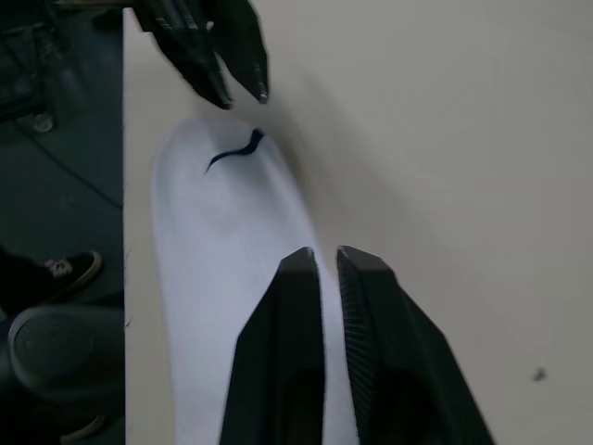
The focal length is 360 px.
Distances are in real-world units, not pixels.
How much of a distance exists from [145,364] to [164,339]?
1.3cm

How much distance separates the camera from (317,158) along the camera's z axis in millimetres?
233

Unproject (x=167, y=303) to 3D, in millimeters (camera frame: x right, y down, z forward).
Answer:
(-64, 41, 178)

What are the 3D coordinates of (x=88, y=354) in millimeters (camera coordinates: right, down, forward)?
(-173, 112, 297)

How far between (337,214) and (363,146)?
0.200 ft

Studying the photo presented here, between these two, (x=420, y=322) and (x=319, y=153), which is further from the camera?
(x=319, y=153)

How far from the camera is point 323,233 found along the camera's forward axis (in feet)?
0.642

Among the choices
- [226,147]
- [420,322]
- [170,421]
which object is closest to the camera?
[420,322]

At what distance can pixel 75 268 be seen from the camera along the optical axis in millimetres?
1023

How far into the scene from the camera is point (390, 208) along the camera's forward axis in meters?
0.204

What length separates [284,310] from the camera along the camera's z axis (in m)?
0.069

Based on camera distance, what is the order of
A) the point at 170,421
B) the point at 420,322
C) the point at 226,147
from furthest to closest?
1. the point at 226,147
2. the point at 170,421
3. the point at 420,322

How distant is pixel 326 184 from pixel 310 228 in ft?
0.114

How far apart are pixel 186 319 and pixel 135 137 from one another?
156mm

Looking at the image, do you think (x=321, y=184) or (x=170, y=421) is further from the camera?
(x=321, y=184)

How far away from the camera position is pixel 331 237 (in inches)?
7.61

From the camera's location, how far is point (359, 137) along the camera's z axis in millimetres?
243

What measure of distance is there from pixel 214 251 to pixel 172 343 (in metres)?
0.051

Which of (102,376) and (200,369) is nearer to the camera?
(200,369)

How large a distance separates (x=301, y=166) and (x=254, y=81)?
0.245 ft

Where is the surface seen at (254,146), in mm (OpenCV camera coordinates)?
(-29, -49, 244)

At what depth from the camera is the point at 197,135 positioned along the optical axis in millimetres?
257

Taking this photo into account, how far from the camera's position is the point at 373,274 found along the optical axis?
7.6cm
